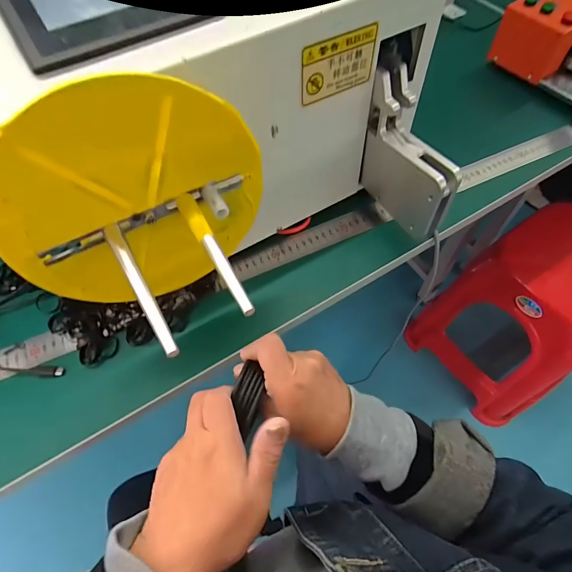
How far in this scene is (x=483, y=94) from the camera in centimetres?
67.3

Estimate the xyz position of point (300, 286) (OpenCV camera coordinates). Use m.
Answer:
(0.020, 0.002, 0.469)

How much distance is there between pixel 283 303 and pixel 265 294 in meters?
0.027

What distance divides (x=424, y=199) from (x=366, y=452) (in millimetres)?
267

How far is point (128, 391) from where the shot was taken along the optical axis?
404 millimetres

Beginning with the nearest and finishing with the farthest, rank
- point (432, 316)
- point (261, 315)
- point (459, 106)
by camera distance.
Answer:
1. point (261, 315)
2. point (459, 106)
3. point (432, 316)

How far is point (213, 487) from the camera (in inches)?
8.08

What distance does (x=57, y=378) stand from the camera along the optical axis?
0.398 m

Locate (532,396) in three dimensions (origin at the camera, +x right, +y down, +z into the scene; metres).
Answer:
(0.650, 0.294, 0.896)

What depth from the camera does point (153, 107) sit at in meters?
0.237

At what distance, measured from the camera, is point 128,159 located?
255 mm

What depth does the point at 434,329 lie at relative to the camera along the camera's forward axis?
108.8cm

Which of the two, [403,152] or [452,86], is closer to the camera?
[403,152]

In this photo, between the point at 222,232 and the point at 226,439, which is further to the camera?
the point at 222,232

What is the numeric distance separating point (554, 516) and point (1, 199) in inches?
16.84

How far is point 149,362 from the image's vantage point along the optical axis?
41.0 centimetres

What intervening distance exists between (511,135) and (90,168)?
654 mm

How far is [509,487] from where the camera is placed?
255mm

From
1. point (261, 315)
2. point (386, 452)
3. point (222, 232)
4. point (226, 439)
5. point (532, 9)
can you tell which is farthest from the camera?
point (532, 9)

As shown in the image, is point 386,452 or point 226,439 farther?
point 386,452

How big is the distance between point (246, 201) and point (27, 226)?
162 millimetres

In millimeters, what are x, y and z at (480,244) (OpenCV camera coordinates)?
(631, -130, 1154)

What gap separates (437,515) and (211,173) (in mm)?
313
